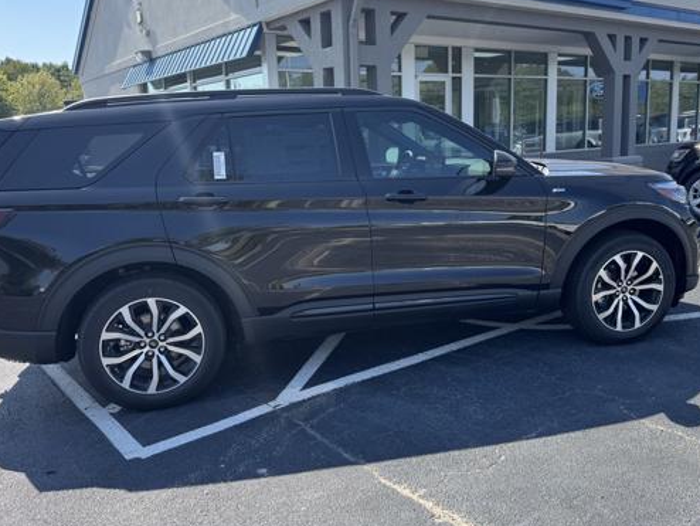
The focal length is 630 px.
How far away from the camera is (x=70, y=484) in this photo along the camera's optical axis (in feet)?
10.3

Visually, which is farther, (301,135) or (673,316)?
(673,316)

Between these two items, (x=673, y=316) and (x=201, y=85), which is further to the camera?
(x=201, y=85)

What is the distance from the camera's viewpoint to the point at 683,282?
4.75m

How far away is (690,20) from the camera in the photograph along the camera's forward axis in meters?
13.5

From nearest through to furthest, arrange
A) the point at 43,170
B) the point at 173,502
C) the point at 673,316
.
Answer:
the point at 173,502, the point at 43,170, the point at 673,316

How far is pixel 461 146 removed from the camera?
4.19m

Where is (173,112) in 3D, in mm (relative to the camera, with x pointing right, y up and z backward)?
(-1080, 921, -3845)

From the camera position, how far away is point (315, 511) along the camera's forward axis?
2.84 metres

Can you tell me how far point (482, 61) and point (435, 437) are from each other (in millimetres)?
13511

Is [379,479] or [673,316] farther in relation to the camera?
[673,316]

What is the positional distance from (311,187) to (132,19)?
52.9 ft

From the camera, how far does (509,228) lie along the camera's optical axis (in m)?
4.25

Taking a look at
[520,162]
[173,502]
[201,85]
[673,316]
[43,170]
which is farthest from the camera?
[201,85]

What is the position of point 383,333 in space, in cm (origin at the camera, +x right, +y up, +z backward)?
(27, -56, -502)

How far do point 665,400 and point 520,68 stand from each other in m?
13.5

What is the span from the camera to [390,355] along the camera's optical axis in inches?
179

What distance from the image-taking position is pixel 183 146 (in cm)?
380

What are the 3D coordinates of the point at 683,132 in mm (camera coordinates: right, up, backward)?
(11032, 4312, -20569)

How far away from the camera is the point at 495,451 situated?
10.6ft

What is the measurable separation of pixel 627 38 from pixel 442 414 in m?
11.8

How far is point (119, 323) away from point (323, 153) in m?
1.61

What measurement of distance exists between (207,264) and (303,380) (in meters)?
1.04
